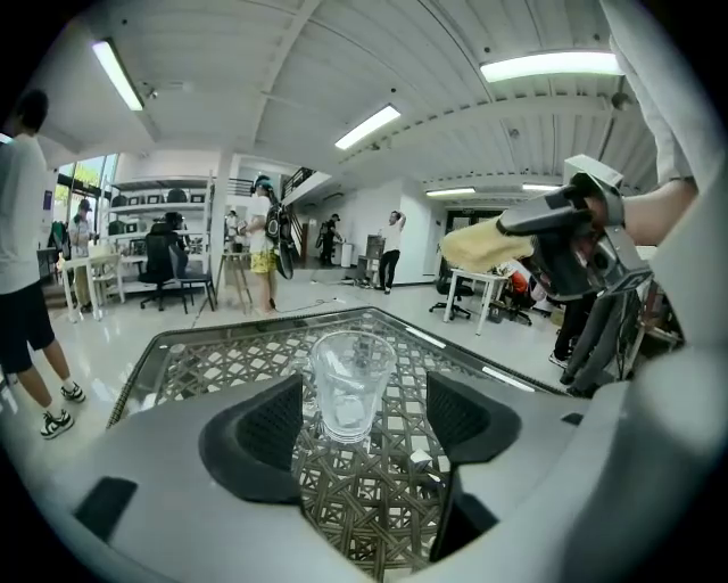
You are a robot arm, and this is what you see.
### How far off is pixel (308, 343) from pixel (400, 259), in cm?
About 414.4 centimeters apart.

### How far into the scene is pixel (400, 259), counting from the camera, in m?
Roughly 4.254 meters.

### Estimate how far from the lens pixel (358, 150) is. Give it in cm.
Looks like 281.9 centimeters.

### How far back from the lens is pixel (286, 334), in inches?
It's about 14.5 inches away.

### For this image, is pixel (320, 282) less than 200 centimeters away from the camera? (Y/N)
N

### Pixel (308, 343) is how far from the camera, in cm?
Roughly 35.3 centimeters from the viewpoint.

